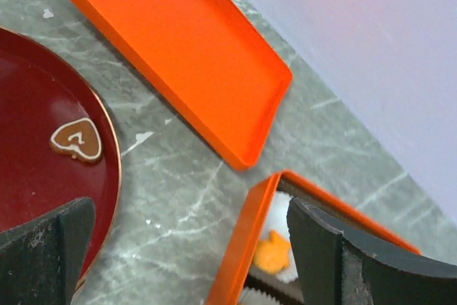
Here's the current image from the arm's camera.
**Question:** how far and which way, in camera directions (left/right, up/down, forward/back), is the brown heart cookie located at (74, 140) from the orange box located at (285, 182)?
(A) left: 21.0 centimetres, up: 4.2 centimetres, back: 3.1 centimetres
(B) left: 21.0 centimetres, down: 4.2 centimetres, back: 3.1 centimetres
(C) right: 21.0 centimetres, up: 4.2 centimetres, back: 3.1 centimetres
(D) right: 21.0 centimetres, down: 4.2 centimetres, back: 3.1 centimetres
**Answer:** A

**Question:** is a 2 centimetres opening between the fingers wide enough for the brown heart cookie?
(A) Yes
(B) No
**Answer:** B

